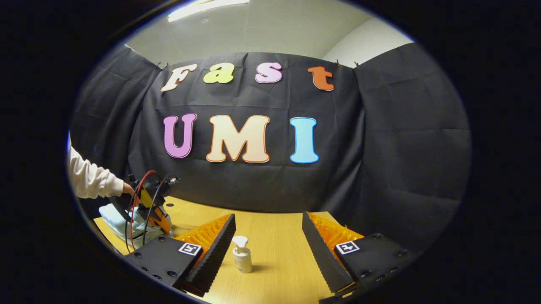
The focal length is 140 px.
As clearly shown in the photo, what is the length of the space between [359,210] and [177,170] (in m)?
1.361

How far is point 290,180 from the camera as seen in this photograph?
2.667 feet

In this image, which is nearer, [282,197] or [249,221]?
[249,221]

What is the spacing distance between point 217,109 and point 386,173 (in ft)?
4.091

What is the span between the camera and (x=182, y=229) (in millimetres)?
469

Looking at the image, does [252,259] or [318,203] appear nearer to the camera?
[252,259]

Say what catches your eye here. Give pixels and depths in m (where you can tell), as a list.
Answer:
- pump bottle [242,256]: 0.238 m
- suitcase [111,218]
- table [275,270]

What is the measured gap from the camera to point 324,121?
868 mm

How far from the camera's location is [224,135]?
2.703ft

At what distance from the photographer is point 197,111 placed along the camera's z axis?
33.21 inches

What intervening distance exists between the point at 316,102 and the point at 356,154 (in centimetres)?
52.0

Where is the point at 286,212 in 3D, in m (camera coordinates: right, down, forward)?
(0.097, 0.413, 0.819)

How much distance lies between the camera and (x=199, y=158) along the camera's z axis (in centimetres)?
79.2

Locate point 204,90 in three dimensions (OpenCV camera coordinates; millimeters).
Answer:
(-545, -614, 898)

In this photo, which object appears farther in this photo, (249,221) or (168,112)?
(168,112)

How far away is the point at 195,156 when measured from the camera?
2.594ft

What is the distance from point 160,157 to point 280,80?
1156 millimetres

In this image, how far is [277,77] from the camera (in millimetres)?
948
